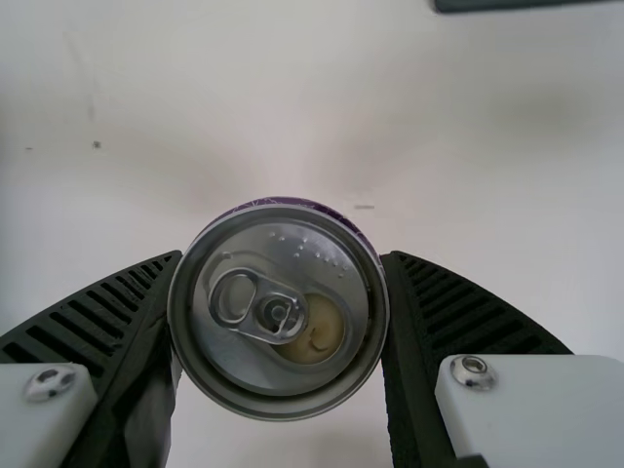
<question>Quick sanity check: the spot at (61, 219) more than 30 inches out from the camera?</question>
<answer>no</answer>
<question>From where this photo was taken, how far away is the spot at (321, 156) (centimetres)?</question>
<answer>37.6 centimetres</answer>
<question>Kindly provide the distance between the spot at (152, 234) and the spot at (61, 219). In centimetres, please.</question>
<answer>8.0 centimetres</answer>
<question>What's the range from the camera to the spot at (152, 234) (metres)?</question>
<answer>0.346 metres</answer>
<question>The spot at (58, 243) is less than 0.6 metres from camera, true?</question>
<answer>yes</answer>
